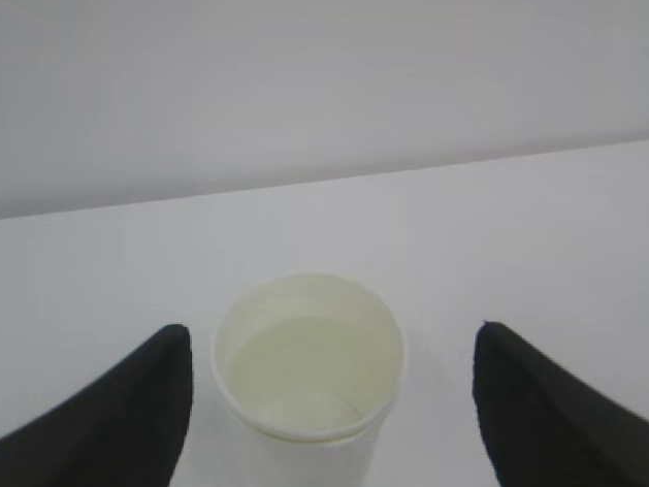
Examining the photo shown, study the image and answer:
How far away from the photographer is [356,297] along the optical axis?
213 mm

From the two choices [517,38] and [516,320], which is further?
[517,38]

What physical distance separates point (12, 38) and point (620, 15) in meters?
0.496

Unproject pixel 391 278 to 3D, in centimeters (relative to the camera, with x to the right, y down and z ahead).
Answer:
(4.6, 2.4, 34.7)

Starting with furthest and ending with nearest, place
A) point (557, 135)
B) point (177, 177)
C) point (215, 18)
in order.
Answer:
1. point (557, 135)
2. point (177, 177)
3. point (215, 18)

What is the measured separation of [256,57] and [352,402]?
0.271 meters

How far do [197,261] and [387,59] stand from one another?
0.748 feet

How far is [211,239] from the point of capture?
37.4cm

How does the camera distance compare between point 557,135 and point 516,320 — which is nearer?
point 516,320

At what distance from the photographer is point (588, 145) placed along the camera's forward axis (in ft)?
1.831

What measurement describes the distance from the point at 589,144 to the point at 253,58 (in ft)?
1.266

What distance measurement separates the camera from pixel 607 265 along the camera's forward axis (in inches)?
14.42

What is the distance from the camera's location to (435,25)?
0.413m

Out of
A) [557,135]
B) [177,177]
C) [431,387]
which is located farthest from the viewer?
[557,135]

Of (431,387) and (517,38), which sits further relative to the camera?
(517,38)

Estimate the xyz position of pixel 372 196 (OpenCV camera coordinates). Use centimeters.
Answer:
(4.1, -4.0, 43.2)

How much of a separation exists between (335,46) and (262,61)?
0.196 ft

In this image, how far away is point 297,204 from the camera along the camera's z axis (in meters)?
0.417

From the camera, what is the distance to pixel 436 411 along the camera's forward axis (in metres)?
0.264

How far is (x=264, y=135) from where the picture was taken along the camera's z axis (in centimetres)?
43.5

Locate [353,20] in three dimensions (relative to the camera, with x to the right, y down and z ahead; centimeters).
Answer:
(2.2, -17.3, 39.0)

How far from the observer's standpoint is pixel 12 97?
0.359 m

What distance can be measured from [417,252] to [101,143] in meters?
0.259
